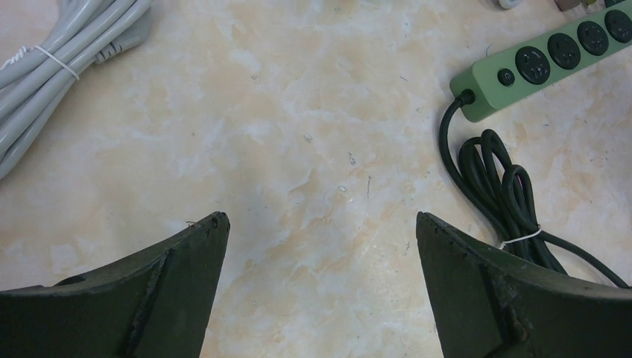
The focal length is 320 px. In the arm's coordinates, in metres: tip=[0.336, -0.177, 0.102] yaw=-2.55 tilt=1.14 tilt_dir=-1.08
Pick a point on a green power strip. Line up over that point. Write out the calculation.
Green power strip: at (512, 74)
Going straight down, the gripper lands at: (294, 236)
Gap right in the picture ≈ 0.180 m
Gap up in the picture ≈ 0.138 m
Picture right, in the arm's axes = (cos(yaw), sin(yaw)) = (cos(-2.55), sin(-2.55)) = (-0.830, -0.558)
Picture up, in the arm's axes = (-sin(yaw), cos(yaw)) = (0.558, -0.830)
Move = gap right × picture right + gap up × picture up = 0.180 × (-0.830, -0.558) + 0.138 × (0.558, -0.830) = (-0.072, -0.215) m
Goal = tip + move = (0.336, -0.177) + (-0.072, -0.215) = (0.264, -0.392) m
Distance to move = √((-0.072)² + (-0.215)²) = 0.227 m
Lined up before moving (within 0.02 m)? 0.227 ≥ 0.02, so no
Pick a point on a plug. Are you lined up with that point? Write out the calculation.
Plug: at (135, 35)
Going straight down, the gripper lands at: (294, 236)
Gap right in the picture ≈ -0.115 m
Gap up in the picture ≈ 0.128 m
Picture right, in the arm's axes = (cos(yaw), sin(yaw)) = (cos(-2.55), sin(-2.55)) = (-0.830, -0.558)
Picture up, in the arm's axes = (-sin(yaw), cos(yaw)) = (0.558, -0.830)
Move = gap right × picture right + gap up × picture up = -0.115 × (-0.830, -0.558) + 0.128 × (0.558, -0.830) = (0.167, -0.042) m
Goal = tip + move = (0.336, -0.177) + (0.167, -0.042) = (0.503, -0.219) m
Distance to move = √(0.167² + (-0.042)²) = 0.172 m
Lined up (within 0.02 m)? 0.172 ≥ 0.02, so no
